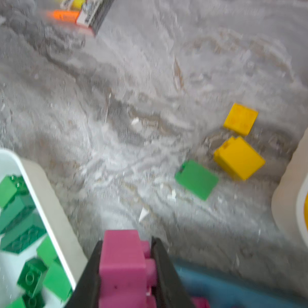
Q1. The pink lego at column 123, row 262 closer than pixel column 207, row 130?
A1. yes

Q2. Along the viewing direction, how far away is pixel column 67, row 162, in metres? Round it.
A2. 0.27 m

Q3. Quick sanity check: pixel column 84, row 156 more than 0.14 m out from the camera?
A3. yes

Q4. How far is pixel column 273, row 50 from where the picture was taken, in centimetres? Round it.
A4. 27 cm

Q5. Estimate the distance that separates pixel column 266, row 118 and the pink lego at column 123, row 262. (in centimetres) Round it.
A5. 26 cm

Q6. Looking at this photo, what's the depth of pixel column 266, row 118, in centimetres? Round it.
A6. 26 cm

